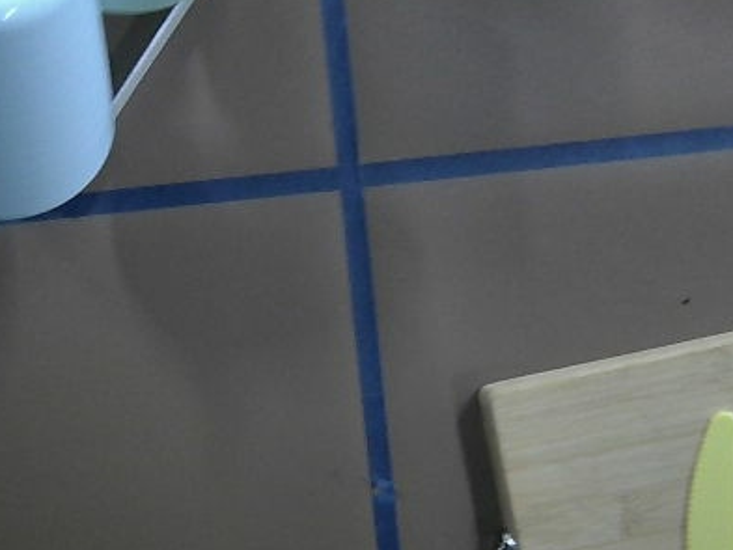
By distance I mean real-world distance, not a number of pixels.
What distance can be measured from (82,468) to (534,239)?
212 mm

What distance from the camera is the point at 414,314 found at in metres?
0.367

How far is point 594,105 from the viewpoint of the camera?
377mm

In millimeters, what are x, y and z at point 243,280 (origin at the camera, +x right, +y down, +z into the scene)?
(-51, 2, 359)

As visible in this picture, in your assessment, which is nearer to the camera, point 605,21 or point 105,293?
point 105,293

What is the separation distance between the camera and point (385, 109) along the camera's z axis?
1.203ft

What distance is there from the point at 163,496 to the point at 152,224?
114mm

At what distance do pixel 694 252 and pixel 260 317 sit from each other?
0.184m

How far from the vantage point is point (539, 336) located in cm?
37.3

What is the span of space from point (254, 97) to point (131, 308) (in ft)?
0.331

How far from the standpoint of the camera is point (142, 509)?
0.352 meters

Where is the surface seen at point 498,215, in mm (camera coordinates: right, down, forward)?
(55, -24, 372)

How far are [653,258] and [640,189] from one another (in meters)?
0.029

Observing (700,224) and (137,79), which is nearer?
(137,79)

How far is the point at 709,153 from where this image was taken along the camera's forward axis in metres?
0.383

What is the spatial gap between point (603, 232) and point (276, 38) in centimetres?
15.8

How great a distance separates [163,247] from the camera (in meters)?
0.355

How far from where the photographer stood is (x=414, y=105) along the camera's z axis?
1.208 feet

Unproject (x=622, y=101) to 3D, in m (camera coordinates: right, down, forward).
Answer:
(0.105, -0.071, 0.379)

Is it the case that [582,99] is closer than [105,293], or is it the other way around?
[105,293]

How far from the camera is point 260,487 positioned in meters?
0.359
